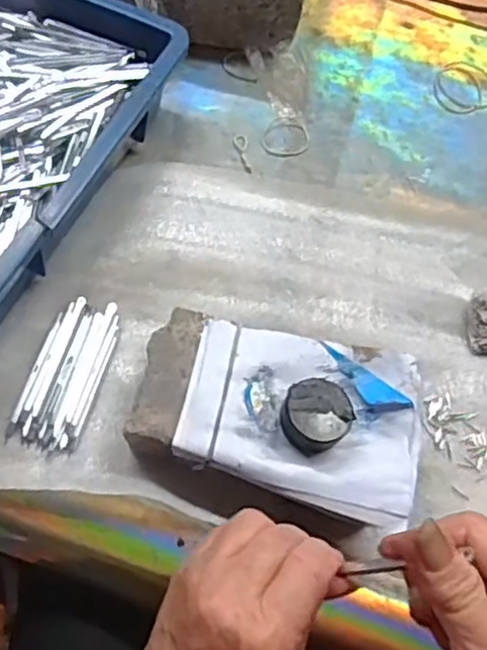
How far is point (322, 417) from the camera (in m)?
0.39
